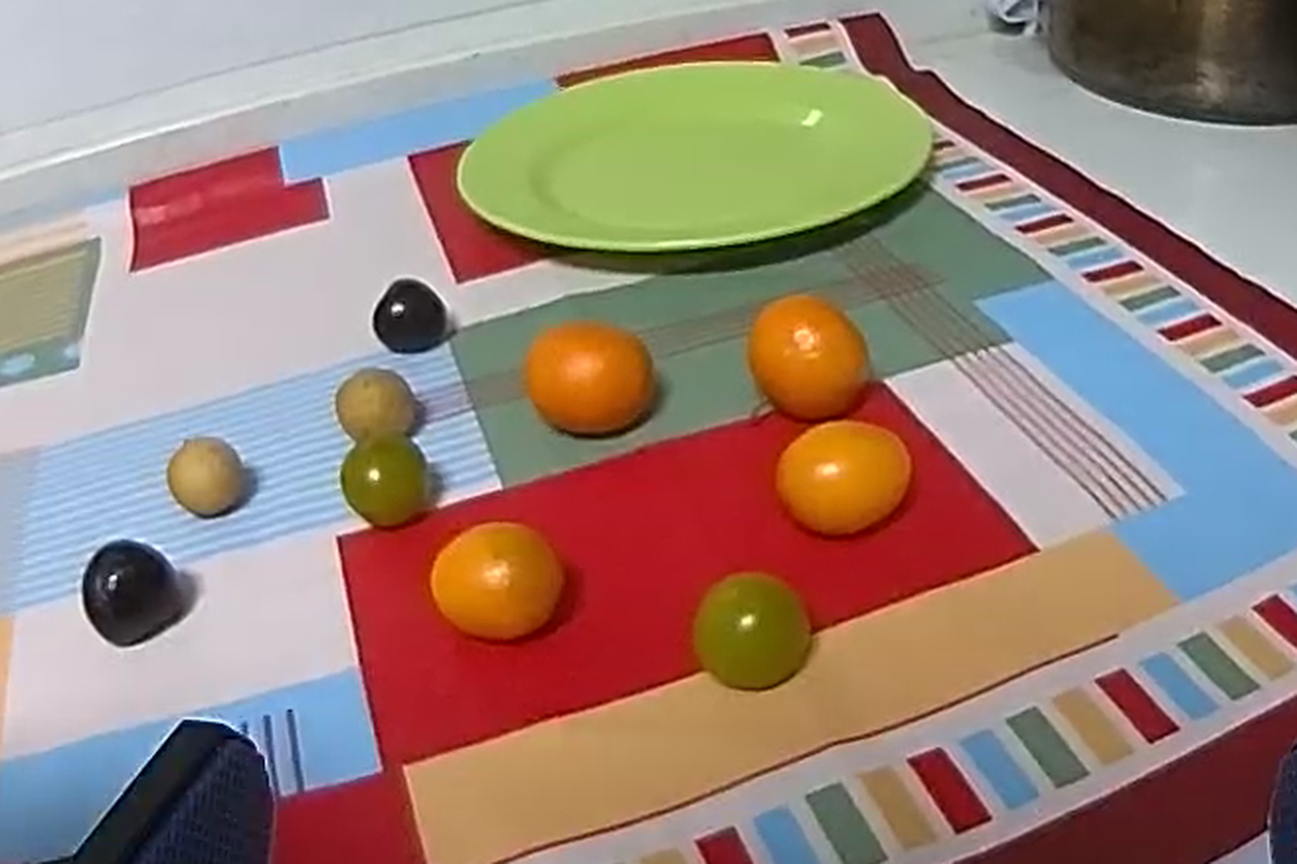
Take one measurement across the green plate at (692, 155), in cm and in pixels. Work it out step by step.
Real size ≈ 22.1 cm
Edges: (457, 175), (930, 139)
Size in the image = sqrt((930 - 457)^2 + (175 - 139)^2) = 474 px
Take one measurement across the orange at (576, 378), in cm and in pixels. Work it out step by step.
Real size ≈ 4.3 cm
Edges: (522, 378), (655, 378)
Size in the image = 655 - 522 = 133 px
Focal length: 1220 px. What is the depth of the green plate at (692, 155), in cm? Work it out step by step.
Depth = focal length * real size / size in the image = 1220 * 22.1 / 474 = 56.9 cm
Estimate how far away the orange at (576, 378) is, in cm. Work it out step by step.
Depth = focal length * real size / size in the image = 1220 * 4.3 / 133 = 39.4 cm
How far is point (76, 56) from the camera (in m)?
0.563
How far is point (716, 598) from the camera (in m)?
0.302
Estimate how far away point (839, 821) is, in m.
0.265
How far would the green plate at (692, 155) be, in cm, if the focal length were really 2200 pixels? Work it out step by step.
Depth = focal length * real size / size in the image = 2200 * 22.1 / 474 = 102.6 cm
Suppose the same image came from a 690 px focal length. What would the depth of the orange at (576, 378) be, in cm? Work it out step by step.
Depth = focal length * real size / size in the image = 690 * 4.3 / 133 = 22.3 cm
